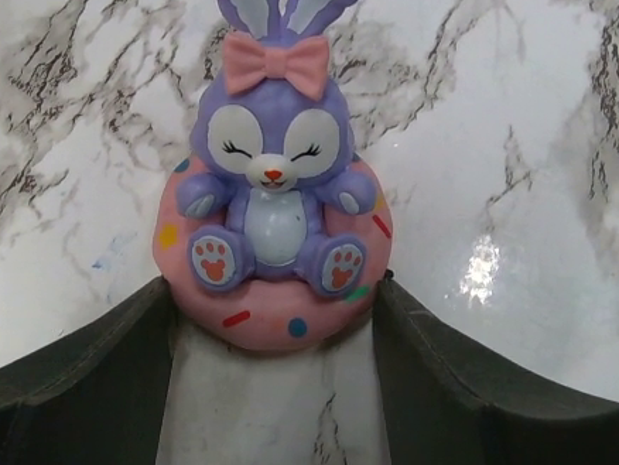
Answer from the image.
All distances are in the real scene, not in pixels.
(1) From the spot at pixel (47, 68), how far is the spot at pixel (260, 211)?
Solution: About 9.5 centimetres
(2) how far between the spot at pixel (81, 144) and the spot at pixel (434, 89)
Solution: About 10.9 centimetres
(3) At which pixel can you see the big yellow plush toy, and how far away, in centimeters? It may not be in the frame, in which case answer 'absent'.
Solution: absent
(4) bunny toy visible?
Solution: Yes
